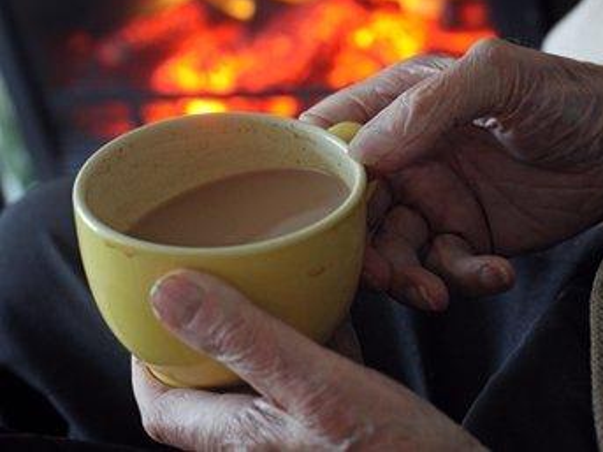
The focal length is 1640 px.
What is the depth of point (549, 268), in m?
0.69
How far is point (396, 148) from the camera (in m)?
0.62
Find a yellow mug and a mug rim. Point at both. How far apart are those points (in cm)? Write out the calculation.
Yellow mug: pixel (254, 268), depth: about 53.4 cm
Mug rim: pixel (220, 248), depth: about 53.4 cm
Difference across the image: about 1.3 cm
Depth difference = 53.4 - 53.4 = 0.0 cm
Distance = sqrt(difference across the image^2 + depth difference^2) = sqrt(1.3^2 + 0.0^2) = 1.3 cm
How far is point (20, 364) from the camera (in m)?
0.71
